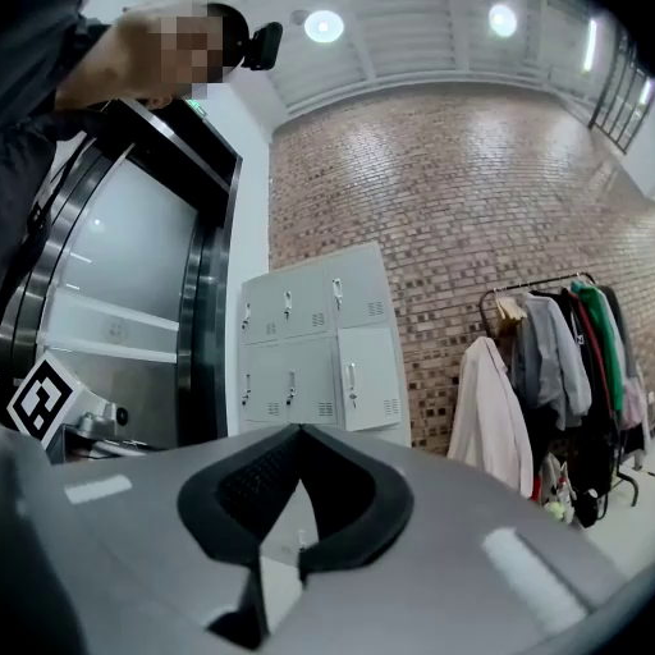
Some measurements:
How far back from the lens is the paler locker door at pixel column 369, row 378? 76 centimeters
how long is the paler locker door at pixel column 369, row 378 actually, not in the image 42 centimeters
